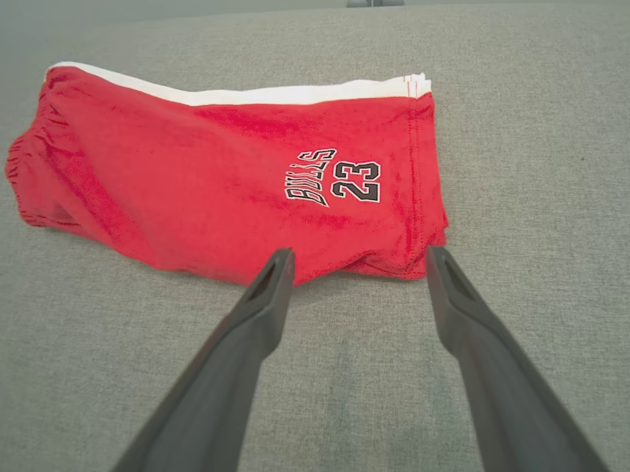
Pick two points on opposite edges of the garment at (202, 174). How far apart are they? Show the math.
Actual span ≈ 29.6 cm
Endpoints: (5, 168), (439, 183)
Span in the image = sqrt((439 - 5)^2 + (183 - 168)^2) = 434 px
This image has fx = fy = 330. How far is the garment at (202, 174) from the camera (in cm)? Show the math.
Distance from the camera = focal length * actual span / span in the image = 330 * 29.6 / 434 = 22.5 cm
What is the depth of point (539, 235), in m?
0.207
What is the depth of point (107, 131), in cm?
20.9
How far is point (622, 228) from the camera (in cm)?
20.4
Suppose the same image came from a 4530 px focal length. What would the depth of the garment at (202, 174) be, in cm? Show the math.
Distance from the camera = focal length * actual span / span in the image = 4530 * 29.6 / 434 = 309.0 cm
